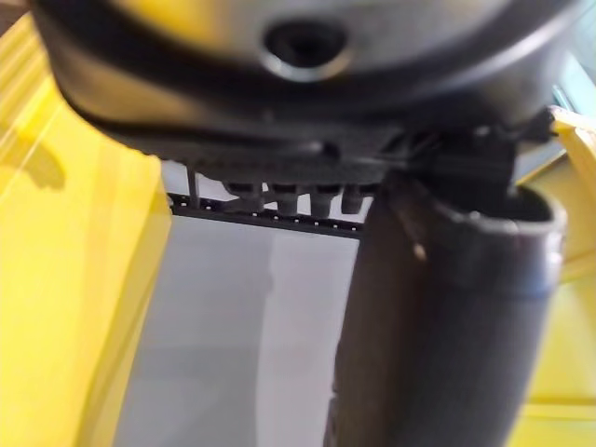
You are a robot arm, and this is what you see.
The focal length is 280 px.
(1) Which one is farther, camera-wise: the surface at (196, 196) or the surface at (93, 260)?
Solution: The surface at (196, 196)
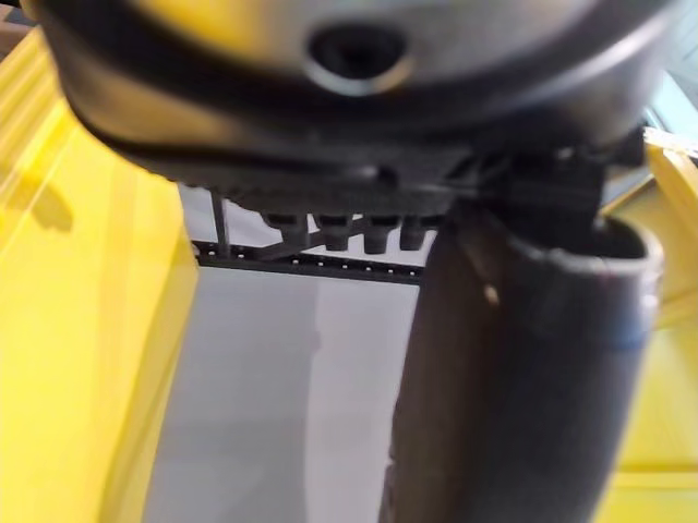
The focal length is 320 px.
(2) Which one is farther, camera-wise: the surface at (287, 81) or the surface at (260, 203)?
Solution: The surface at (260, 203)
